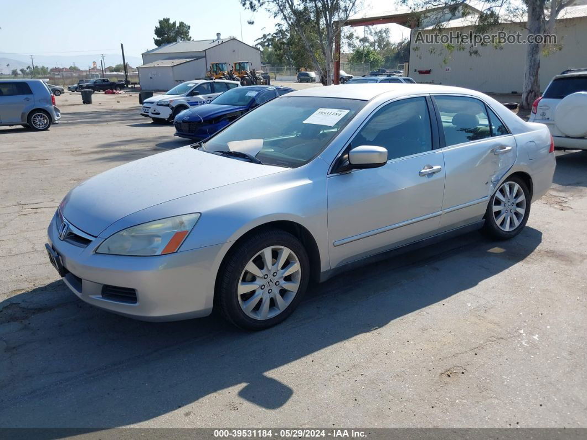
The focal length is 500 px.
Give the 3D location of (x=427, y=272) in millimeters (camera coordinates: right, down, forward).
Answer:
(1226, 475, 4562)

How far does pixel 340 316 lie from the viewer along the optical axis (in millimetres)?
3777

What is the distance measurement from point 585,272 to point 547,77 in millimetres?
28338

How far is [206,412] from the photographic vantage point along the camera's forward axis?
2.74m

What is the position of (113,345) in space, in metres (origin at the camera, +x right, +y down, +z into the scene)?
(-1.23, 0.85, 3.40)

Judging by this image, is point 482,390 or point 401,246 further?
point 401,246

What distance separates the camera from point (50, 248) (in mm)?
3643

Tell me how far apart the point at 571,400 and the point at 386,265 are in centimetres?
210

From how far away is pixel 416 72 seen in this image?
1399 inches

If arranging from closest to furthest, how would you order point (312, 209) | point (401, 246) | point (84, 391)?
point (84, 391), point (312, 209), point (401, 246)

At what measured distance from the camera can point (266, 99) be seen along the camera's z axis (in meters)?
13.4

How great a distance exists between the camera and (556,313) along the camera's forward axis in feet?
12.5

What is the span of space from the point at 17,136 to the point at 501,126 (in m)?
14.3

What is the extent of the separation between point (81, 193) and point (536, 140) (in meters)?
4.45

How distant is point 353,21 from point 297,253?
33.2 m

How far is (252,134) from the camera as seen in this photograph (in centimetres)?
448

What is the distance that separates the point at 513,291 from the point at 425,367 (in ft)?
4.85

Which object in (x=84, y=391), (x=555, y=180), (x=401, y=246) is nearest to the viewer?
(x=84, y=391)

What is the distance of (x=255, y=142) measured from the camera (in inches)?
167

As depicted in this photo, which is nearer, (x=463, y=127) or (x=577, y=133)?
(x=463, y=127)

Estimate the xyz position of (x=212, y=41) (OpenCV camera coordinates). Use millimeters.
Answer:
(-10083, -22233, 62125)

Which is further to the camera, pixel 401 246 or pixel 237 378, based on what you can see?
pixel 401 246

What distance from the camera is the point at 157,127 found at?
57.5 feet
